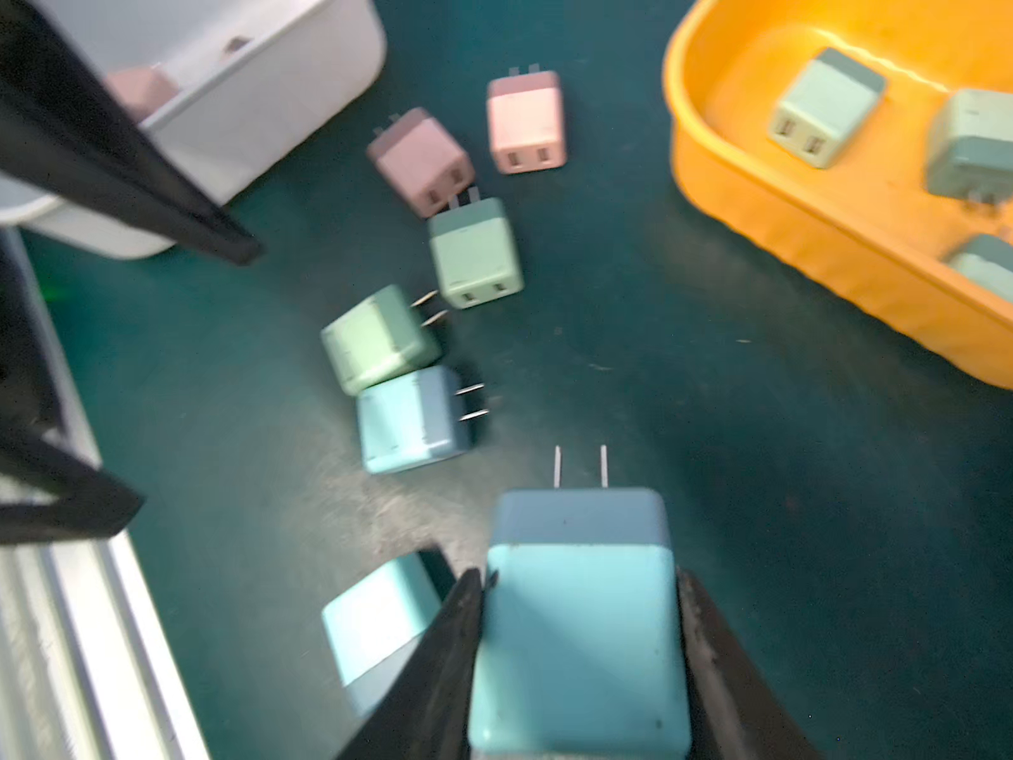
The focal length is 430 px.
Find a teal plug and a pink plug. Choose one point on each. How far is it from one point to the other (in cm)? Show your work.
Teal plug: pixel (472, 244), depth ≈ 23.0 cm
Pink plug: pixel (418, 156), depth ≈ 24.9 cm
Offset in the image plane ≈ 6.3 cm
Depth offset = 24.9 - 23.0 = 1.9 cm
Straight-line distance = √(offset in the image plane² + depth offset²) = √(6.3² + 1.9²) = 6.6 cm
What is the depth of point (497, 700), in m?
0.076
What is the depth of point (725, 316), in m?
0.233
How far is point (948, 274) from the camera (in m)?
0.162
